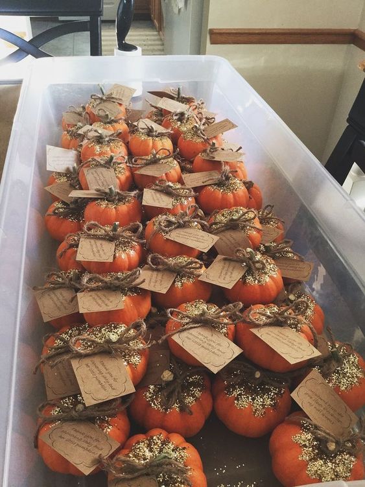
Set the gripper width for the small orange pumpkin at x=72, y=410: how wide is it?
Answer:
7.5 cm
